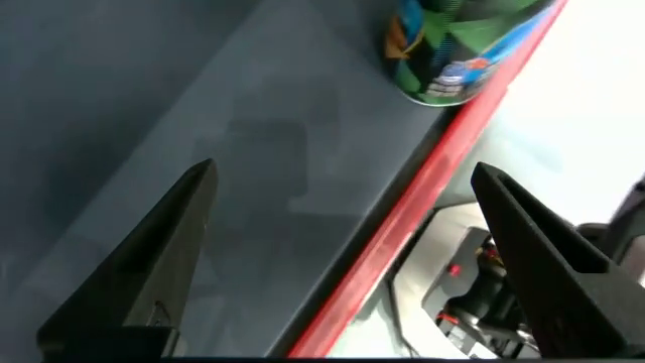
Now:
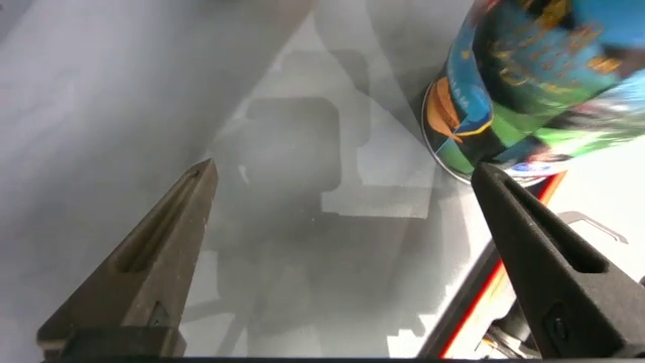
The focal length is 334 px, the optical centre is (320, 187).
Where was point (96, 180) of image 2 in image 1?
[108, 95]
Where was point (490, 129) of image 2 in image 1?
[424, 36]
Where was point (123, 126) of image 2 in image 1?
[134, 52]
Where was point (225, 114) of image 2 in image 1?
[222, 44]
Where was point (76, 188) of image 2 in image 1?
[89, 100]
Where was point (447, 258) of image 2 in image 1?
[398, 155]
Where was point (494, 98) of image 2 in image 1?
[421, 2]
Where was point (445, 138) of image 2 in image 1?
[398, 61]
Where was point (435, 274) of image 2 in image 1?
[388, 167]
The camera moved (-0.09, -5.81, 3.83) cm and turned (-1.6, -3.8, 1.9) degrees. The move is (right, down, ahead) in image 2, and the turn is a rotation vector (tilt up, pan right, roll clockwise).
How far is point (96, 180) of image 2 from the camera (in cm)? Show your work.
In image 1: (108, 95)
Lens distortion: small
With the camera's turn undone = (108, 95) rotated by (1.6, 3.8, -1.9) degrees = (133, 95)
Disparity in y = 95 - 180 = -85 px
Pixels from centre = 95 - 187 = -92 px
Depth = (focal length * move down - pixels from centre * move ahead) / disparity = (334 * (-5.81) - (-92) * 3.83) / (-85) = (-1940.54 - (-352.36)) / (-85) = -1588.18 / (-85) = 18.7 cm
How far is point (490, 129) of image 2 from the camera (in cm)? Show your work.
In image 1: (424, 36)
Lens distortion: small
With the camera's turn undone = (424, 36) rotated by (1.6, 3.8, -1.9) degrees = (445, 17)
Disparity in y = 17 - 129 = -112 px
Pixels from centre = 17 - 187 = -170 px
Depth = (focal length * move down - pixels from centre * move ahead) / disparity = (334 * (-5.81) - (-170) * 3.83) / (-112) = (-1940.54 - (-651.1)) / (-112) = -1289.44 / (-112) = 11.5 cm
